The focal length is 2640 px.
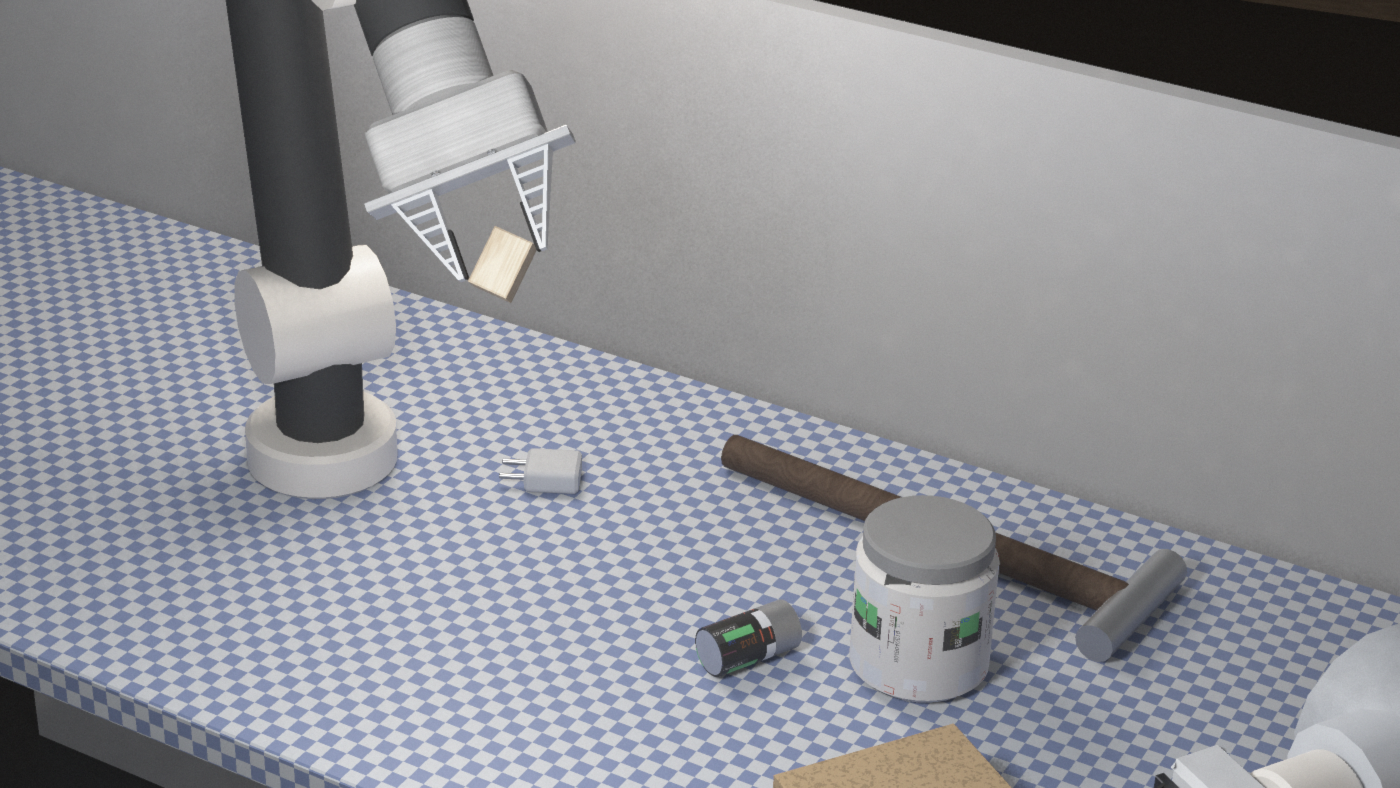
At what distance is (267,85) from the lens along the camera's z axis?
1.740 metres

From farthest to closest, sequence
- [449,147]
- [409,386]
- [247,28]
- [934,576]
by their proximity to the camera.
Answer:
[409,386]
[247,28]
[934,576]
[449,147]

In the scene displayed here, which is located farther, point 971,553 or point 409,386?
point 409,386

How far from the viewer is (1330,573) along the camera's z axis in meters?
2.067

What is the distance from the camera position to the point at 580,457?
186.9 cm

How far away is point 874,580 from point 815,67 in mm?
606

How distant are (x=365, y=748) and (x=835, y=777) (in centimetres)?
29.5

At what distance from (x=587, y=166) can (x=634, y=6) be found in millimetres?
163

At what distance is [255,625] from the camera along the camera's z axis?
5.620 feet

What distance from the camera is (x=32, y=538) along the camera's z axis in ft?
5.883

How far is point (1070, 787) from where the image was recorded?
5.219 feet

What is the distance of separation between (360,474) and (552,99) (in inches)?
20.54

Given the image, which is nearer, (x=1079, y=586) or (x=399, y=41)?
(x=399, y=41)

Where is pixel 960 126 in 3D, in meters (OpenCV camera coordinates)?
(0.203, -0.209, 2.058)

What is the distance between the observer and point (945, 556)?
5.296ft

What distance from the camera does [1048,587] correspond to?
1.756 m

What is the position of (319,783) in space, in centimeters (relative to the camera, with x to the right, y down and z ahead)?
(-23.0, 23.5, 159.0)
